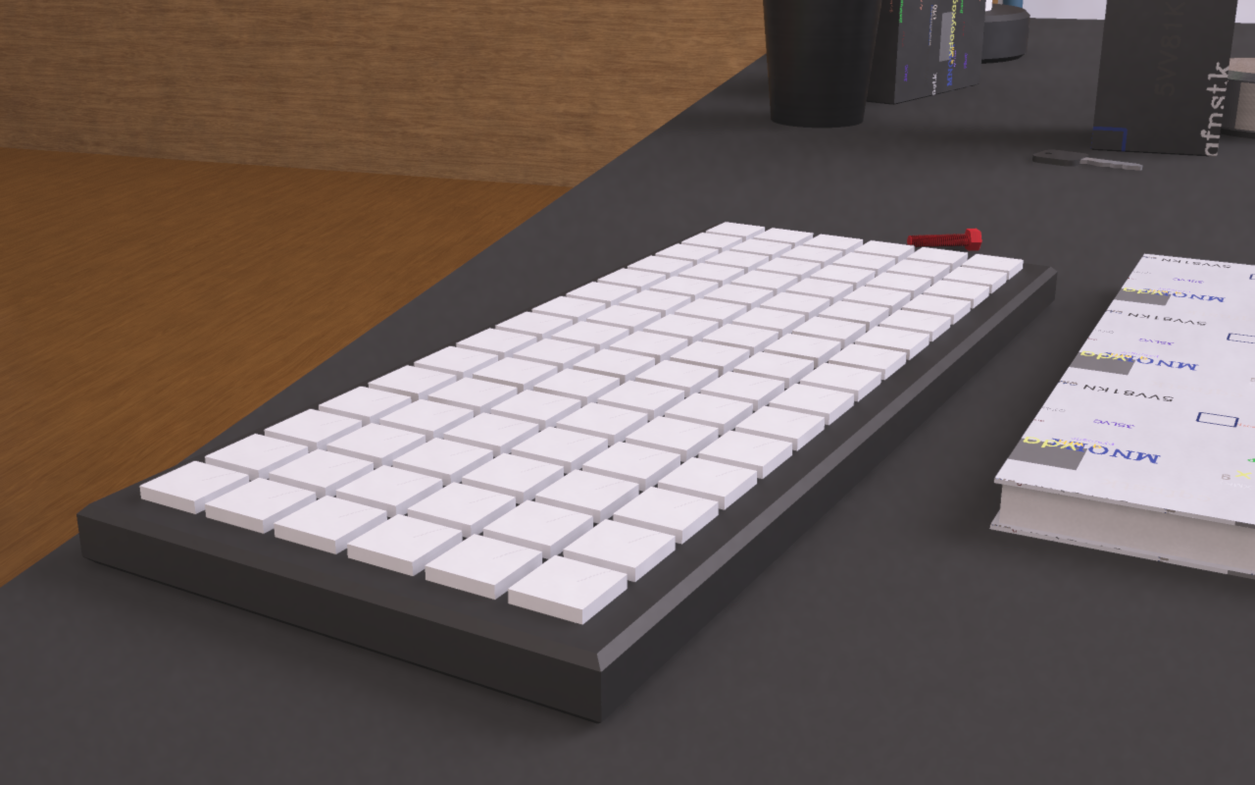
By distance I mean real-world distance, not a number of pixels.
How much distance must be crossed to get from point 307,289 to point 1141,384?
2.926 metres

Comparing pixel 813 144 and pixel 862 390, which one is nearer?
pixel 862 390

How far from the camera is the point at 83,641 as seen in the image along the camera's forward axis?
28.5 cm

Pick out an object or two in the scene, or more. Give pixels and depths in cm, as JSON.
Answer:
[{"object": "bolt", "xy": [942, 240], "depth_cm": 56.8}]

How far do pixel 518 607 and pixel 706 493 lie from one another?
5.8cm

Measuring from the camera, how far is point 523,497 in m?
0.310

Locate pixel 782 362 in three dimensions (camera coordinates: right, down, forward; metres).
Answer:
(0.041, -0.008, 0.390)

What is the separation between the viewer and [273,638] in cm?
28.6

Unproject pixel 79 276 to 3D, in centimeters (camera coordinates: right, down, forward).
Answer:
(-123.0, -26.1, 329.1)

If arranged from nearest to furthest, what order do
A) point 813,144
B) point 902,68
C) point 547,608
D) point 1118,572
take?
point 547,608 < point 1118,572 < point 813,144 < point 902,68

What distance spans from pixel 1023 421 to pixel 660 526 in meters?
0.144

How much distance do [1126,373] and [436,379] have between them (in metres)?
0.185

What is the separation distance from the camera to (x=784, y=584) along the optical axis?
0.307 m

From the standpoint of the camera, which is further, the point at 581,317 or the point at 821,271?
the point at 821,271

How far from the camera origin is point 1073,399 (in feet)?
1.235

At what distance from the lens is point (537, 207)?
3946 millimetres

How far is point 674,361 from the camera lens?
1.283 ft

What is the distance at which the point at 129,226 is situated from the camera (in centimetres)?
374.5
